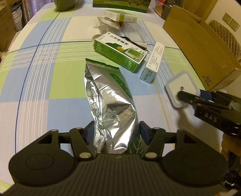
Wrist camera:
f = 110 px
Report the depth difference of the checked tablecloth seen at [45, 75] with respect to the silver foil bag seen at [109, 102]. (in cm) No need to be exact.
Approx. 6 centimetres.
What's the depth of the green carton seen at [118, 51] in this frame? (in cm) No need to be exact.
Approx. 22 centimetres.
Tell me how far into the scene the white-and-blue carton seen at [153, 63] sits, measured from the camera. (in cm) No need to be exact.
Approx. 22 centimetres.
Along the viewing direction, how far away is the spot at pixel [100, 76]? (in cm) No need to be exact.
Approx. 16 centimetres.
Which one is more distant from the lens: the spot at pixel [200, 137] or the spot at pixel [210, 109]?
The spot at pixel [200, 137].
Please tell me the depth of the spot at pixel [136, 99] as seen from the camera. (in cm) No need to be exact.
Approx. 21 centimetres.
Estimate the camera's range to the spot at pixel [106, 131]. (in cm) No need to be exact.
Approx. 13 centimetres.
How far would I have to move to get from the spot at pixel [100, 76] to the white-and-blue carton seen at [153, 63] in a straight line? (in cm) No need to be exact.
Approx. 12 centimetres.
